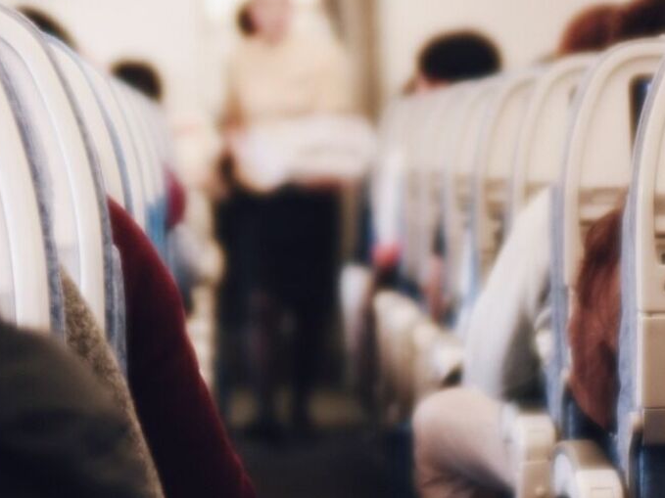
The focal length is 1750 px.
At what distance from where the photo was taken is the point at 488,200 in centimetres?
535

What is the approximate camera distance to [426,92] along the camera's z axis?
8.12 m

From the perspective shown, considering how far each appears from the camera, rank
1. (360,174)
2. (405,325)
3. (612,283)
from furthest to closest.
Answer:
(360,174)
(405,325)
(612,283)

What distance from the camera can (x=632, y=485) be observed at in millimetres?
3164

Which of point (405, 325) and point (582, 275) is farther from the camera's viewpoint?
point (405, 325)

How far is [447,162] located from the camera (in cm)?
625

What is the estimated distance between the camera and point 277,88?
8367mm

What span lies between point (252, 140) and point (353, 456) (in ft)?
5.25

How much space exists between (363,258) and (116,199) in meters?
8.20

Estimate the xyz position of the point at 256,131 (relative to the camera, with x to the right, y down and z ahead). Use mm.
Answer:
(-355, -546, 8125)

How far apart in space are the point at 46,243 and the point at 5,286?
54 mm

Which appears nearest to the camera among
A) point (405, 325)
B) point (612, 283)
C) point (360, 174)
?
point (612, 283)

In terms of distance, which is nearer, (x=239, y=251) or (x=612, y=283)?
(x=612, y=283)

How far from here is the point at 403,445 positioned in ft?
19.7

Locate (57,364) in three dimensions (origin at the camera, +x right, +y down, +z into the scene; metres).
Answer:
(-0.16, 0.07, 1.05)

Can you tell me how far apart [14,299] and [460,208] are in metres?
4.60

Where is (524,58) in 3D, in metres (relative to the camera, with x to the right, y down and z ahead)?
(1.23, -1.22, 11.19)

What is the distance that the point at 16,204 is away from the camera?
1459 mm

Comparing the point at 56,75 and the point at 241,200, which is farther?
the point at 241,200

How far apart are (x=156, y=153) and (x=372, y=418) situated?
2417 millimetres

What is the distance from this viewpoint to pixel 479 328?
168 inches

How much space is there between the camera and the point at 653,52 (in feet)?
11.5

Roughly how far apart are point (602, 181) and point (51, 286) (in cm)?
225
